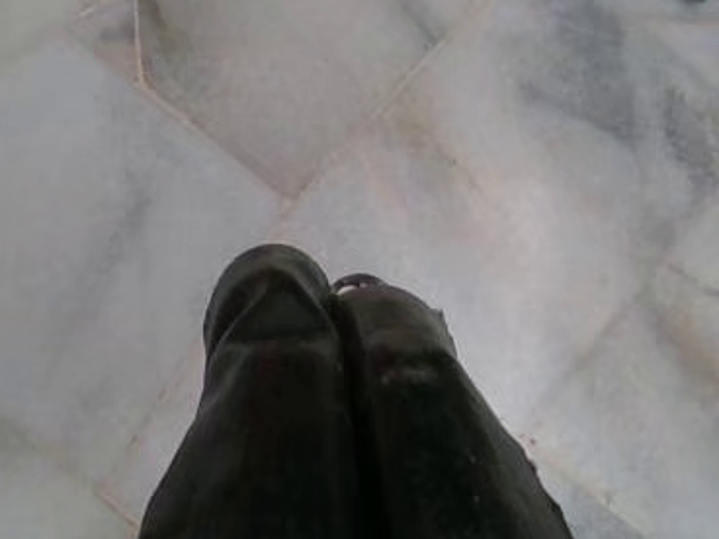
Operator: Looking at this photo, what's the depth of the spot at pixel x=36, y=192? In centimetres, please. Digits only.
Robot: 64.8
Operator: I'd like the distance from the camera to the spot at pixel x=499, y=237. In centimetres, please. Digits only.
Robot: 69.9
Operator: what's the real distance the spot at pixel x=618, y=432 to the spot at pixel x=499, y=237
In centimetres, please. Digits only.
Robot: 19.2
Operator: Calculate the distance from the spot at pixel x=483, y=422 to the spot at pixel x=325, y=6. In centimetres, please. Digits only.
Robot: 68.6
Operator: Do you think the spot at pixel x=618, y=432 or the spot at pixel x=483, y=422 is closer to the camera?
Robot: spot at pixel x=483, y=422
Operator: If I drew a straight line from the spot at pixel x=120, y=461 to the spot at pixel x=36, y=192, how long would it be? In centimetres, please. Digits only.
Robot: 23.5
